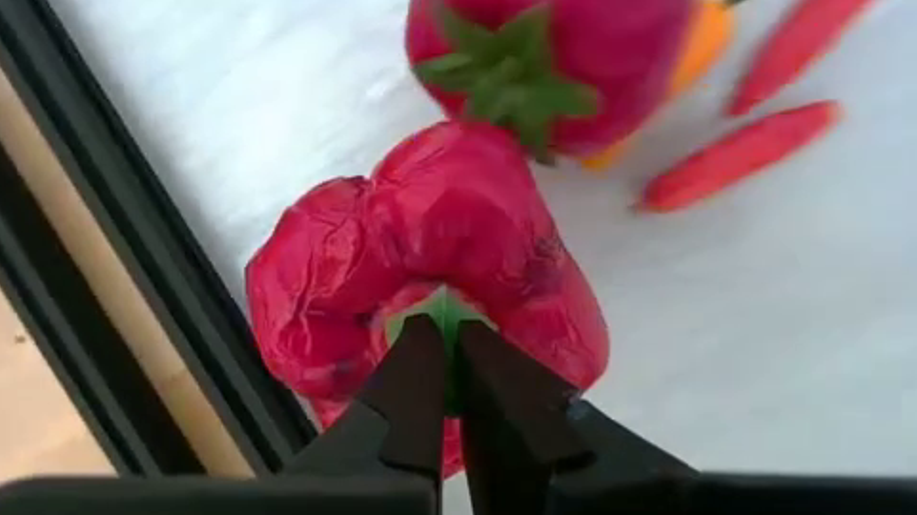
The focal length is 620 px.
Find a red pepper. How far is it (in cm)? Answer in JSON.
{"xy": [407, 231], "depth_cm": 10.6}
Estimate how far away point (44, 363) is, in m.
0.239
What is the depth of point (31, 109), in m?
0.209
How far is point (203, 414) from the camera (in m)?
0.230
